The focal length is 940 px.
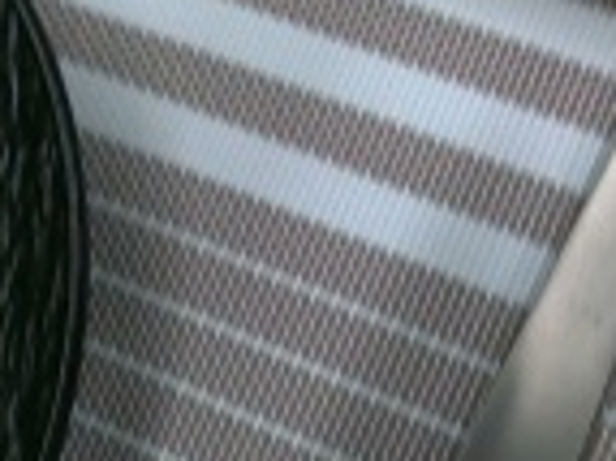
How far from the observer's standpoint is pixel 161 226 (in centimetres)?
17.6

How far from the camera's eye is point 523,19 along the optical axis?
178mm

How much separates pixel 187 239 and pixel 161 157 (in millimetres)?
17

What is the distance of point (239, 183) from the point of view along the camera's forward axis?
176 mm

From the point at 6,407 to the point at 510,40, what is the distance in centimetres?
11.2

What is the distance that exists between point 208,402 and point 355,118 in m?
0.06

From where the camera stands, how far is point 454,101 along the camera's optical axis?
0.18 meters

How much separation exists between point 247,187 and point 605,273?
0.216 ft

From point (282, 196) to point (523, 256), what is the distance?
45 mm

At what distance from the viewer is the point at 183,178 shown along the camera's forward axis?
0.18m

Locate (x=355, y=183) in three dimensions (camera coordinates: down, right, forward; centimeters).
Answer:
(-0.9, 0.8, 17.5)

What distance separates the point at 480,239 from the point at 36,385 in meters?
0.08

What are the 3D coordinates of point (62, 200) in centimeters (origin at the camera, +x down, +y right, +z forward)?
(-0.5, -4.2, 15.8)

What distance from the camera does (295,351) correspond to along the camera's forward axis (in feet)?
0.56

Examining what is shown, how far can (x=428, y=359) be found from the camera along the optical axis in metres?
0.17

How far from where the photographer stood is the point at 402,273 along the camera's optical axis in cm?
17.1

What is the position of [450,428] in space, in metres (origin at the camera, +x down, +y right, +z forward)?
(0.035, 0.025, 0.165)

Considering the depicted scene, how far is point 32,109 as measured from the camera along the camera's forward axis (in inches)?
6.32
